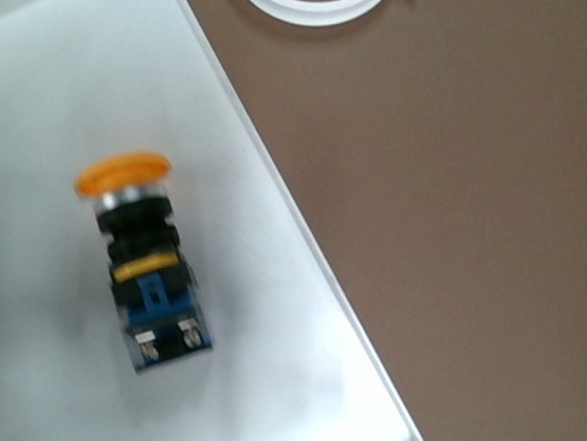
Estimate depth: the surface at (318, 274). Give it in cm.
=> 24.4cm from the camera.
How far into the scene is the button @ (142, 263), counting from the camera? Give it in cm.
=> It's about 20.4cm away.
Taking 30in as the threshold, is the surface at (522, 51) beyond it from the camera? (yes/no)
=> No.
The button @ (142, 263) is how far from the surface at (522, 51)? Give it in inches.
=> 16.4in
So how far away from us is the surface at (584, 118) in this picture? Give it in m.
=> The surface at (584, 118) sits about 0.487m away.
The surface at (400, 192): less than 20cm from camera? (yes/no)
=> No.
